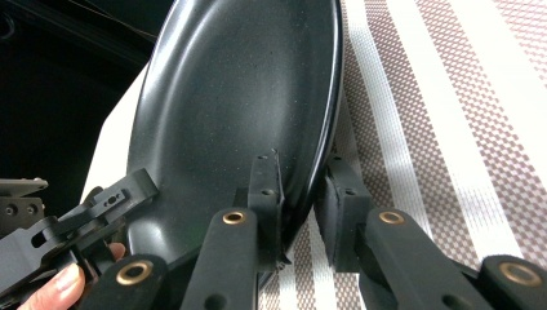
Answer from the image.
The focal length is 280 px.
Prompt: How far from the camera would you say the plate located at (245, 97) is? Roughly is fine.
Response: 171 mm

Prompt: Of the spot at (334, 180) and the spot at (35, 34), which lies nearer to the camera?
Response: The spot at (334, 180)

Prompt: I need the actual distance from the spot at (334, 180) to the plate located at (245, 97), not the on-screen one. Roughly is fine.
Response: 106 mm

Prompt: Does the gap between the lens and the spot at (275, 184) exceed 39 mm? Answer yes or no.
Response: Yes

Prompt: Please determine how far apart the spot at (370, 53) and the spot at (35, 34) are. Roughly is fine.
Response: 1901 mm

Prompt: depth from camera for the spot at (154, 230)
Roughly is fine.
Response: 202 mm

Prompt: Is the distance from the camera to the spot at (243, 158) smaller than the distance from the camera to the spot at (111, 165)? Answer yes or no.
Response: Yes

